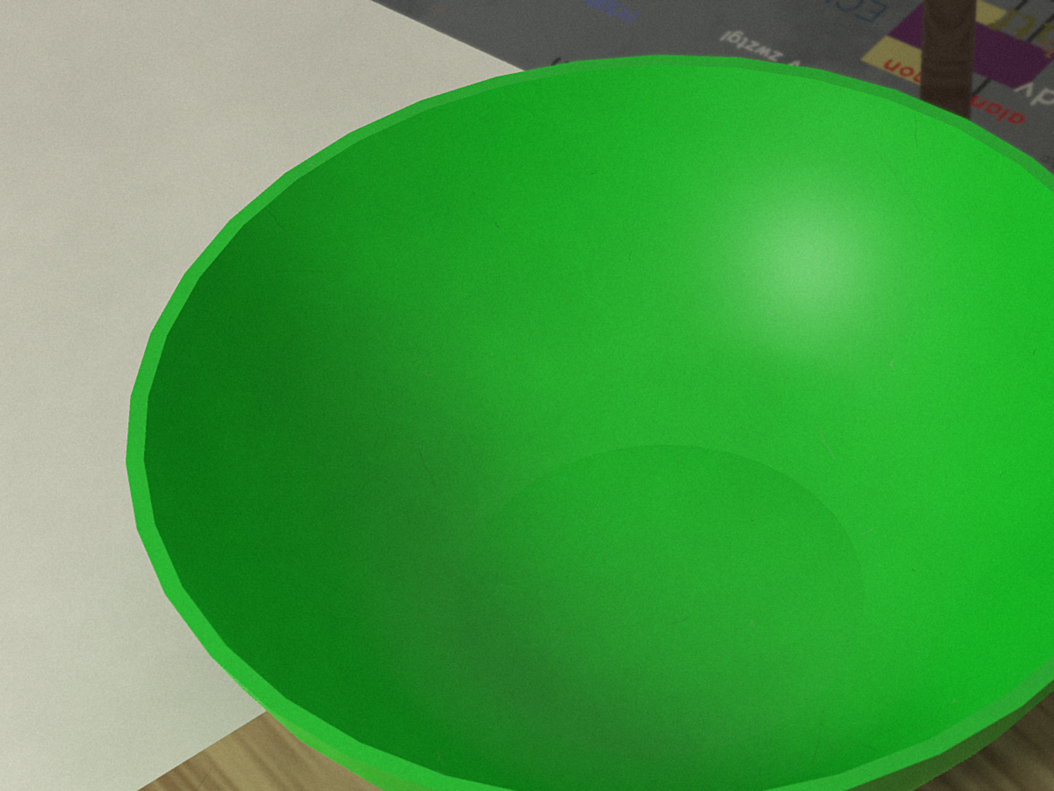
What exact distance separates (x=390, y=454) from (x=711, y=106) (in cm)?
8.8

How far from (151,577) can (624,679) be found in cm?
9.2

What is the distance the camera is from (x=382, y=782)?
0.436 meters

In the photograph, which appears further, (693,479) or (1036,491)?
(693,479)

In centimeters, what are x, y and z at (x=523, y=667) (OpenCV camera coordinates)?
(-0.1, 4.7, 50.5)

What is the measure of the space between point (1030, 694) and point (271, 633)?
0.424ft

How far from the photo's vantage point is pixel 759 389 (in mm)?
543

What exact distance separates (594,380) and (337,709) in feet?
0.321

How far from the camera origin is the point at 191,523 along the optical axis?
0.483 metres

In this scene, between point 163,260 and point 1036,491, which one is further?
point 163,260

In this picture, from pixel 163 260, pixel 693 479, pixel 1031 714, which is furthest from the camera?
pixel 163 260

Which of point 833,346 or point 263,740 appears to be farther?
point 833,346

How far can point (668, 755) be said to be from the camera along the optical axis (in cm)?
49.0

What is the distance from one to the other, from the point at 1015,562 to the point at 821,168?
86mm

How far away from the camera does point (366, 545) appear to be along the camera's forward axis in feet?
1.702

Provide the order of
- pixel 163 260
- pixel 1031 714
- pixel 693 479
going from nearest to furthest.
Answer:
1. pixel 1031 714
2. pixel 693 479
3. pixel 163 260

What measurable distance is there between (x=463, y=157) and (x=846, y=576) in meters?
0.105

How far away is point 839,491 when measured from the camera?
1.732 ft

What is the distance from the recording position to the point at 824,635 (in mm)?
506

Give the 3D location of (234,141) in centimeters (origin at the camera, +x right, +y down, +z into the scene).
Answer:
(-6.2, -5.4, 61.7)

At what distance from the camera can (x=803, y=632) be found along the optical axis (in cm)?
50.6

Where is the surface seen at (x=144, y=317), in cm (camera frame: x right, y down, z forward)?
(-7.6, -1.6, 58.1)

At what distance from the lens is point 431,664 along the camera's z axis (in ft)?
1.658
